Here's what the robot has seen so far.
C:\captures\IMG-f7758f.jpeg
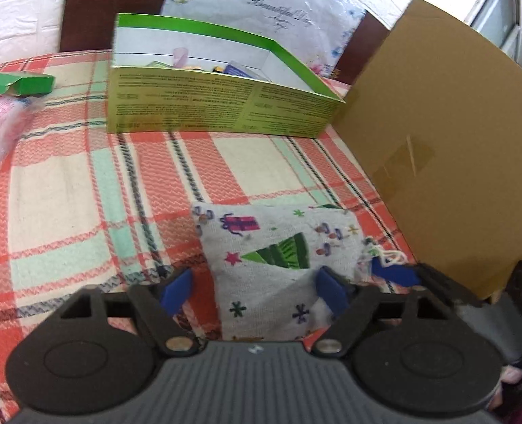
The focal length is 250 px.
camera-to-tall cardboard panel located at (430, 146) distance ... 253 mm
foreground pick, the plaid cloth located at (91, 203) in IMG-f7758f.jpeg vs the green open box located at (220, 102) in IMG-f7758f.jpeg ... the plaid cloth
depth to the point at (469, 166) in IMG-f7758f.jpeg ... 211 mm
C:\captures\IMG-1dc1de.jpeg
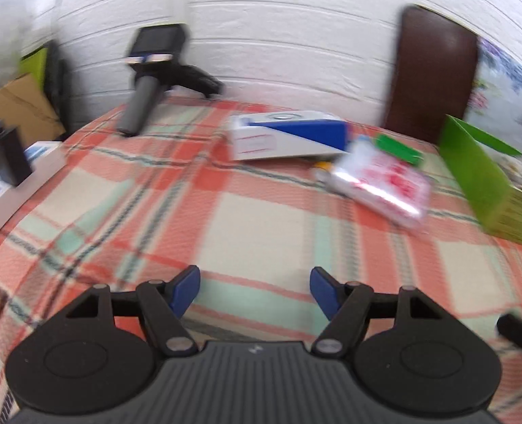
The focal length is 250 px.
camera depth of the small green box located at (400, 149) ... 230 mm
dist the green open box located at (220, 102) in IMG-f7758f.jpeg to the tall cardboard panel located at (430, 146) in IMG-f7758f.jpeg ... 250 mm
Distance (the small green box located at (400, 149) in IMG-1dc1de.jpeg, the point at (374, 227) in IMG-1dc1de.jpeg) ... 95 mm
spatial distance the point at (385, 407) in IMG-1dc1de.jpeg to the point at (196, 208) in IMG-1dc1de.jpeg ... 185 mm
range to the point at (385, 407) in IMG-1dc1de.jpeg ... 37 mm
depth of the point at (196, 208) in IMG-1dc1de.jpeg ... 199 mm
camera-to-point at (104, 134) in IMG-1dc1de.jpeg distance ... 293 mm
